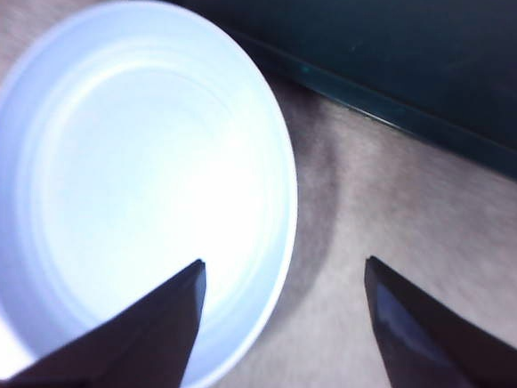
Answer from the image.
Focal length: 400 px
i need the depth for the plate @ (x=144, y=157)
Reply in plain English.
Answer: Measured from the camera, the plate is 0.225 meters away.
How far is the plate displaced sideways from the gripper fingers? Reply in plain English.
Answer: The left-right offset of the plate with respect to the end effector is 0.079 meters to the left.
